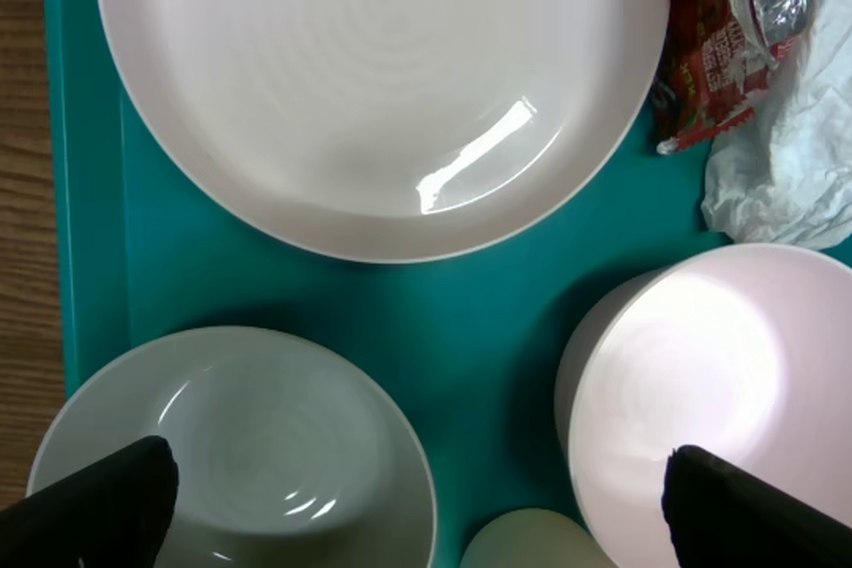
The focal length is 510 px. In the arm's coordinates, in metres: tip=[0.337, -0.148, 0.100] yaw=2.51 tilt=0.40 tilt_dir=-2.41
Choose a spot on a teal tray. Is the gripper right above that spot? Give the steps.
Teal tray: at (455, 325)
Spot straight below the gripper: (396, 356)
Gap right in the image: about 0.023 m
Gap up in the image: about 0.012 m
Image right, in the arm's axes = (cos(yaw), sin(yaw)) = (cos(2.51), sin(2.51)) = (-0.807, 0.590)
Image up, in the arm's axes = (-sin(yaw), cos(yaw)) = (-0.590, -0.807)
Move = gap right * image right + gap up * image up = 0.023 * (-0.807, 0.590) + 0.012 * (-0.590, -0.807) = (-0.026, 0.004) m
Goal = tip + move = (0.337, -0.148) + (-0.026, 0.004) = (0.311, -0.144) m
Distance to move = sqrt((-0.026)^2 + 0.004^2) = 0.026 m
Lined up (within 0.02 m)? 0.026 >= 0.02, so no
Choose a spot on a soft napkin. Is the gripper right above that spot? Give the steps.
Soft napkin: at (797, 168)
Spot straight below the gripper: (396, 356)
Gap right in the image: about 0.135 m
Gap up in the image: about 0.071 m
Image right, in the arm's axes = (cos(yaw), sin(yaw)) = (cos(2.51), sin(2.51)) = (-0.807, 0.590)
Image up, in the arm's axes = (-sin(yaw), cos(yaw)) = (-0.590, -0.807)
Move = gap right * image right + gap up * image up = 0.135 * (-0.807, 0.590) + 0.071 * (-0.590, -0.807) = (-0.151, 0.022) m
Goal = tip + move = (0.337, -0.148) + (-0.151, 0.022) = (0.186, -0.126) m
Distance to move = sqrt((-0.151)^2 + 0.022^2) = 0.153 m
Lined up (within 0.02 m)? 0.153 >= 0.02, so no
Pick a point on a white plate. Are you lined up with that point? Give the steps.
White plate: at (392, 127)
Spot straight below the gripper: (396, 356)
Gap right in the image: about -0.003 m
Gap up in the image: about 0.085 m
Image right, in the arm's axes = (cos(yaw), sin(yaw)) = (cos(2.51), sin(2.51)) = (-0.807, 0.590)
Image up, in the arm's axes = (-sin(yaw), cos(yaw)) = (-0.590, -0.807)
Move = gap right * image right + gap up * image up = -0.003 * (-0.807, 0.590) + 0.085 * (-0.590, -0.807) = (-0.048, -0.070) m
Goal = tip + move = (0.337, -0.148) + (-0.048, -0.070) = (0.289, -0.218) m
Distance to move = sqrt((-0.048)^2 + (-0.070)^2) = 0.085 m
Lined up (within 0.02 m)? 0.085 >= 0.02, so no
